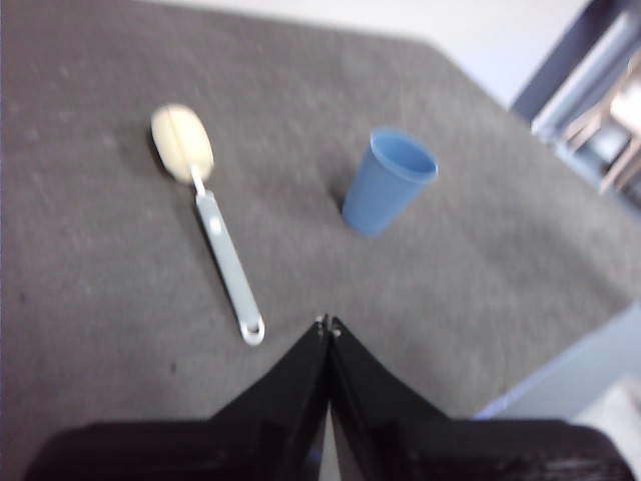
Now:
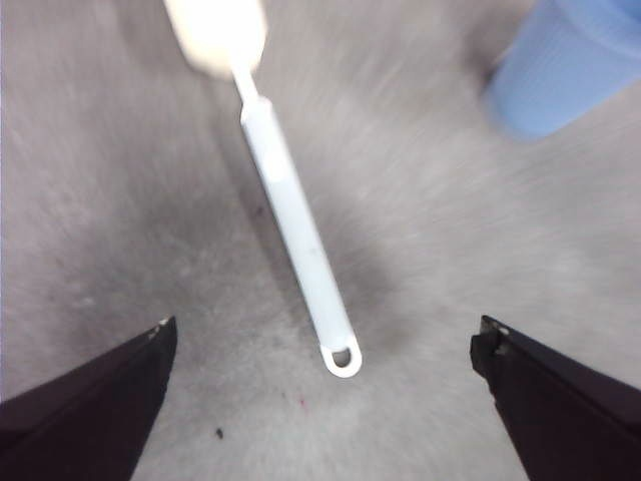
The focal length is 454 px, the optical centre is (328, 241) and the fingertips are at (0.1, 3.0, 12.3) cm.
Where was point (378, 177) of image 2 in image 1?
[276, 244]
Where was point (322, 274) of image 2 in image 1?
[242, 283]
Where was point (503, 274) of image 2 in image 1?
[350, 300]
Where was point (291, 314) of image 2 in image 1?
[221, 308]
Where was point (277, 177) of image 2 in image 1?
[216, 232]
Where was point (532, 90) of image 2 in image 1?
[363, 203]
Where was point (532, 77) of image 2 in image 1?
[362, 196]
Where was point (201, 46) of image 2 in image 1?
[175, 161]
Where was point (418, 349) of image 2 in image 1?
[298, 333]
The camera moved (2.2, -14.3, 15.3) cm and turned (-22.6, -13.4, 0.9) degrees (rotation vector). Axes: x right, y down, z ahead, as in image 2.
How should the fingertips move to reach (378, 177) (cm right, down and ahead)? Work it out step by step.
In image 1: (276, 244)
Lens distortion: small
With the camera's turn undone = (276, 244) rotated by (22.6, 13.4, -0.9) degrees = (383, 55)
Disparity in y = 55 - 177 = -122 px
Pixels from centre = 55 - 241 = -186 px
Depth = (focal length × move down - pixels from centre × move ahead) / disparity = (454 × (-14.3) - (-186) × 15.3) / (-122) = (-6492.2 - (-2845.8)) / (-122) = -3646.4 / (-122) = 29.9 cm
Right of the camera = (x - centre x) × depth / focal length = (378 - 328) × 29.9 / 454 = 3.3 cm
Down from the camera = (y - centre y) × depth / focal length = (177 - 241) × 29.9 / 454 = -4.2 cm
From the fingertips = (right, down, depth) - fingertips = (3.3, -4.2, 29.9) - (0.1, 3.0, 12.3) = (3.2, -7.2, 17.6) cm
If I closed now, would that point be between the fingertips? no
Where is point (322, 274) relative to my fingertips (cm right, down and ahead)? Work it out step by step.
In image 1: (242, 283)
Lens distortion: small
With the camera's turn undone = (242, 283) rotated by (22.6, 13.4, -0.9) degrees = (348, 100)
Disparity in y = 100 - 274 = -174 px
Pixels from centre = 100 - 241 = -141 px
Depth = (focal length × move down - pixels from centre × move ahead) / disparity = (454 × (-14.3) - (-141) × 15.3) / (-174) = (-6492.2 - (-2157.3)) / (-174) = -4334.9 / (-174) = 24.9 cm
Right of the camera = (x - centre x) × depth / focal length = (322 - 328) × 24.9 / 454 = -0.3 cm
Down from the camera = (y - centre y) × depth / focal length = (274 - 241) × 24.9 / 454 = 1.8 cm
From the fingertips = (right, down, depth) - fingertips = (-0.3, 1.8, 24.9) - (0.1, 3.0, 12.3) = (-0.4, -1.2, 12.6) cm
If I closed now, would that point be between the fingertips? no
